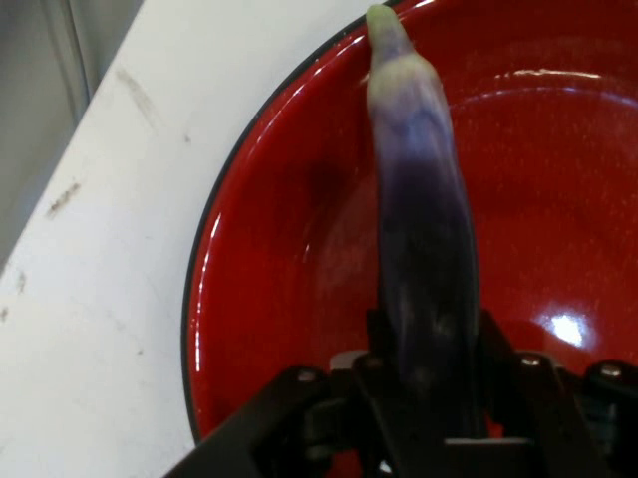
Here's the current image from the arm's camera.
Report the point-to-point distance between the surface at (519,229) and the surface at (118,408). Around 17.0 centimetres, point to point.
How far is the surface at (118,408) from me, looking through this camera? 24.3 centimetres from the camera.
Find the distance between the surface at (315,263) and the surface at (418,17). Roughly 9.3 centimetres.
camera distance: the surface at (519,229) less than the surface at (20,188)? Yes or no? Yes
